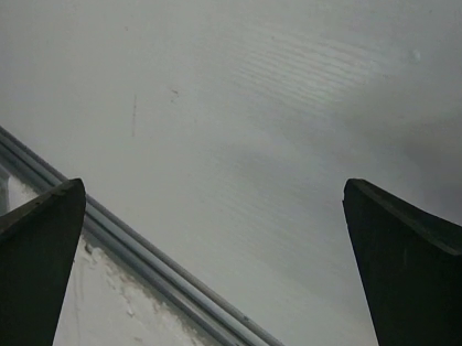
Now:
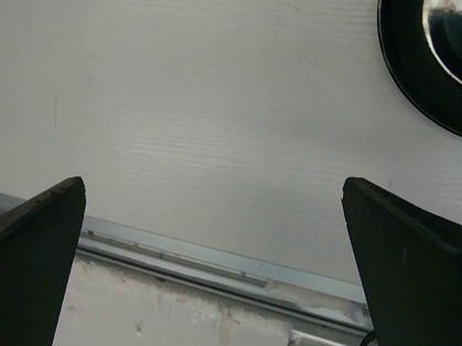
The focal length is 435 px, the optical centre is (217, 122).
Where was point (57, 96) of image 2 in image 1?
[137, 98]
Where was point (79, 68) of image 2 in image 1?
[163, 70]
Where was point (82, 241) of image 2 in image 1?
[155, 275]
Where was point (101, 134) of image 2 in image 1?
[184, 165]
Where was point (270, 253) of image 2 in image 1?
out of view
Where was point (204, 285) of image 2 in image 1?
out of view
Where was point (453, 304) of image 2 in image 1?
on the gripper
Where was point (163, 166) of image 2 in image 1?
[257, 237]
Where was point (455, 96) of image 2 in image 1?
out of view
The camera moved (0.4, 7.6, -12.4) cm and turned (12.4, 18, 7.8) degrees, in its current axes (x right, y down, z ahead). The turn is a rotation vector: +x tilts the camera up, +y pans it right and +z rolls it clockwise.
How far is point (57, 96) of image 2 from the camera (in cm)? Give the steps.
Same point in image 1: (137, 98)
Lens distortion: small
With the camera's turn undone = (137, 98) rotated by (-12.4, -18, -7.8) degrees = (-17, 219)
Parallax in y = 219 - 96 = 123 px
Pixels from centre = 219 - 122 = 97 px
Depth = (focal length × move down - pixels from centre × move ahead) / parallax = (435 × 7.6 - 97 × (-12.4)) / 123 = (3306 - (-1202.8)) / 123 = 4508.8 / 123 = 36.7 cm
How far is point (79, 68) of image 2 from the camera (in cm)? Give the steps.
Same point in image 1: (163, 70)
Lens distortion: small
With the camera's turn undone = (163, 70) rotated by (-12.4, -18, -7.8) degrees = (13, 183)
Parallax in y = 183 - 68 = 115 px
Pixels from centre = 183 - 122 = 61 px
Depth = (focal length × move down - pixels from centre × move ahead) / parallax = (435 × 7.6 - 61 × (-12.4)) / 115 = (3306 - (-756.4)) / 115 = 4062.4 / 115 = 35.3 cm
